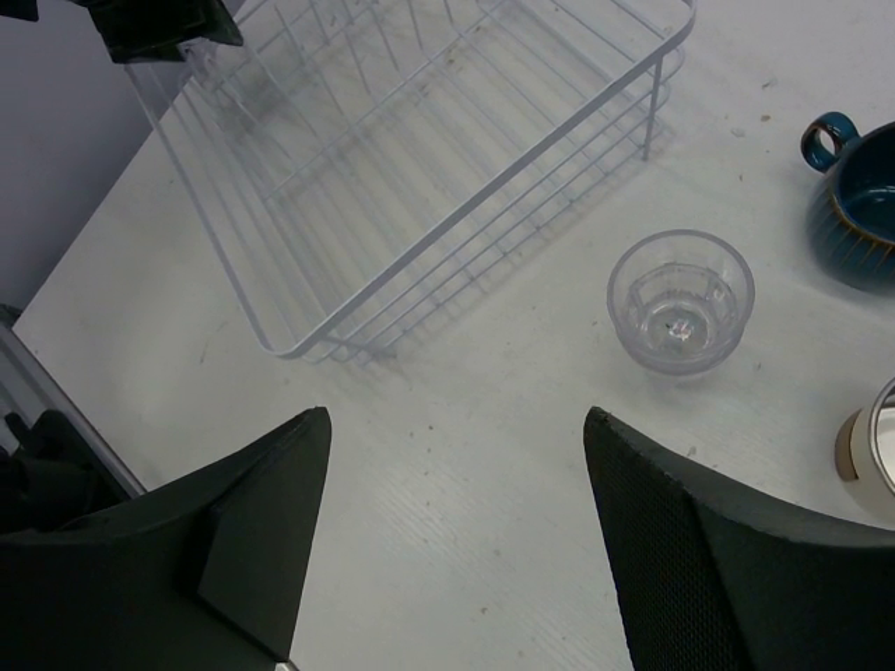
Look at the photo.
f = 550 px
If you stood behind the camera looking the way it points, which hand would be on the side of the dark blue cup: left or right?

right

Which half of the photo could you skip when looking for the dark blue cup, left or right?

left

